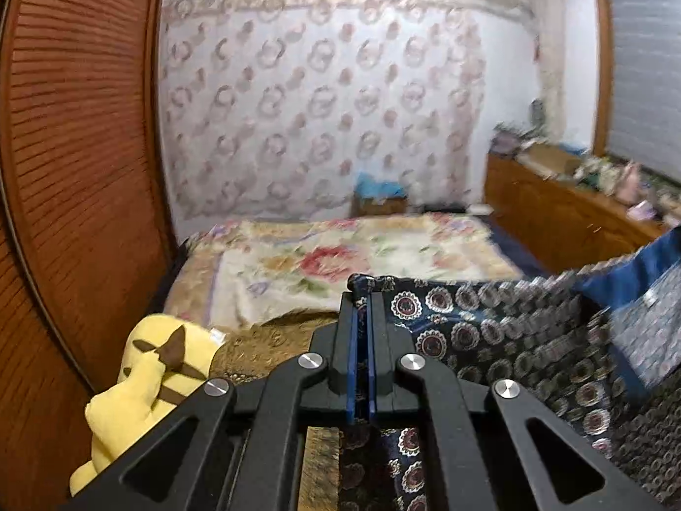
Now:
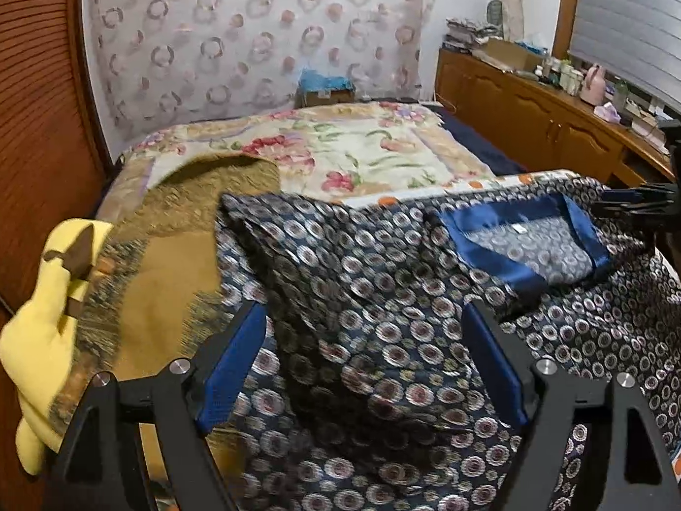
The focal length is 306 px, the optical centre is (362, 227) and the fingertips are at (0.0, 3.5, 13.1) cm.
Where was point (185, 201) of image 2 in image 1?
[290, 343]
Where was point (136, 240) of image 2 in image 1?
[256, 372]
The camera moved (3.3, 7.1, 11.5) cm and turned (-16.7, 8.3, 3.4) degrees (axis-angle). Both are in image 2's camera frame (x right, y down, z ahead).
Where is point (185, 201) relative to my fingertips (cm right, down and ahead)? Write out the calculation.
Same point in image 1: (290, 343)
Lens distortion: too large to triangulate
Estimated depth ≈ 25.9 cm
Right of the camera ≈ -17.1 cm
Down from the camera ≈ -2.5 cm
Offset = (right, down, depth) - fingertips = (-17.1, -2.5, 25.9) - (0.0, 3.5, 13.1) = (-17.1, -6.0, 12.8) cm
Between the fingers? no
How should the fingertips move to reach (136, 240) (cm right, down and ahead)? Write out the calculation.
Same point in image 1: (256, 372)
Lens distortion: too large to triangulate
Estimated depth ≈ 21.2 cm
Right of the camera ≈ -19.6 cm
Down from the camera ≈ 1.2 cm
Offset = (right, down, depth) - fingertips = (-19.6, 1.2, 21.2) - (0.0, 3.5, 13.1) = (-19.6, -2.3, 8.1) cm
Between the fingers? no
